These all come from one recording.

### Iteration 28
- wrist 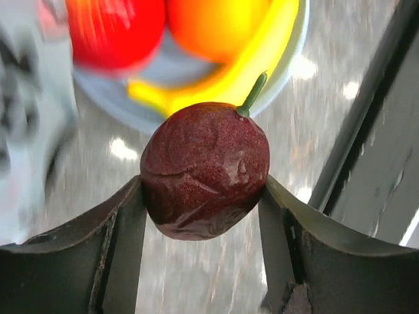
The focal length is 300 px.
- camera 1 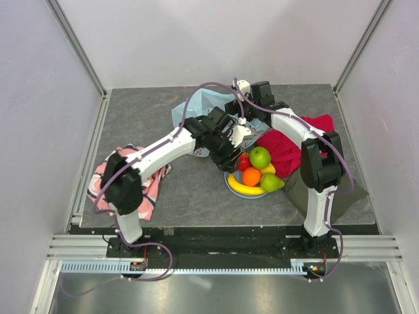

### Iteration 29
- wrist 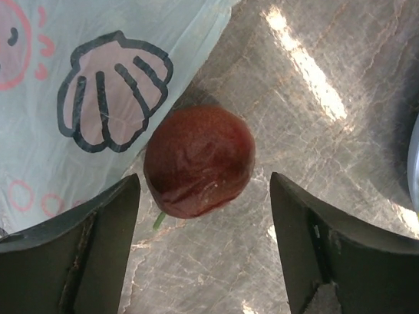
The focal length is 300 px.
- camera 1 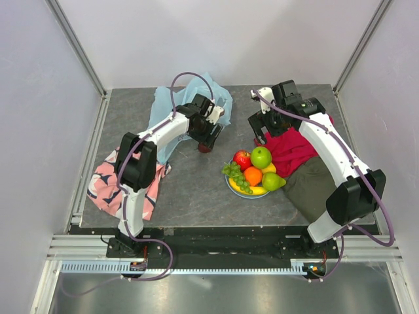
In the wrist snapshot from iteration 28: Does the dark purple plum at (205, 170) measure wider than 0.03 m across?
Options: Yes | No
Yes
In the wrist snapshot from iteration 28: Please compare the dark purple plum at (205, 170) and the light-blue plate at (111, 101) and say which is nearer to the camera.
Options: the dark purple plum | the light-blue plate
the dark purple plum
